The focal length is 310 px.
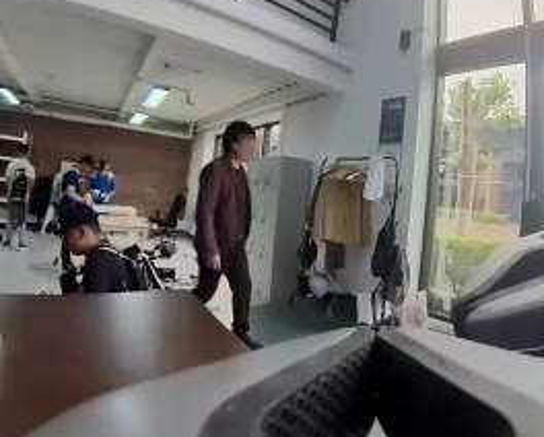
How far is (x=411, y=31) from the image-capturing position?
8.016ft

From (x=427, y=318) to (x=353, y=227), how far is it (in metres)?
1.13

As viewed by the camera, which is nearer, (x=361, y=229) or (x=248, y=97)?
(x=361, y=229)

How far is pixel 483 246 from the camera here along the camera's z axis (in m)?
2.25

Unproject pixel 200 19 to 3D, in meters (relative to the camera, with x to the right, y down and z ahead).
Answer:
(-0.688, -1.637, 2.402)

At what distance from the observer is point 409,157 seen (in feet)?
8.26

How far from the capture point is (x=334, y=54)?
118.92 inches

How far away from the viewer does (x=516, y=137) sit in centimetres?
193.9

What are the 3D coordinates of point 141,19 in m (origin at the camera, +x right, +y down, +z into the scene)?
(-1.111, -1.485, 2.196)

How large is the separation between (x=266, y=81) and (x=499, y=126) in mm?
3036

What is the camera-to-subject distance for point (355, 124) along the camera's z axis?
312.0 centimetres

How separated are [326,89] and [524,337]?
353.8 cm

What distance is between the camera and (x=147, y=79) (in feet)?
13.65

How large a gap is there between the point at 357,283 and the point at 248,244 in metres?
1.69

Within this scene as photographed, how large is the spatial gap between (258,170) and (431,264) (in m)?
2.37

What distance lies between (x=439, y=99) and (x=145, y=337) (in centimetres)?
291.4

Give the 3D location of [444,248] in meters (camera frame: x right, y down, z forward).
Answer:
(1.561, 0.319, 2.594)

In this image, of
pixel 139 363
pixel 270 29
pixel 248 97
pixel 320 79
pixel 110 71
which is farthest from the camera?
pixel 248 97

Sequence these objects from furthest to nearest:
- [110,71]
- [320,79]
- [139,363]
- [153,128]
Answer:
[153,128] → [110,71] → [320,79] → [139,363]

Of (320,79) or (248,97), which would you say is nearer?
(320,79)

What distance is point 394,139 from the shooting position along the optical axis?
2.66 m

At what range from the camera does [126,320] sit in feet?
3.11

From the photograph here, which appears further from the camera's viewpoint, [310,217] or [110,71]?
[110,71]
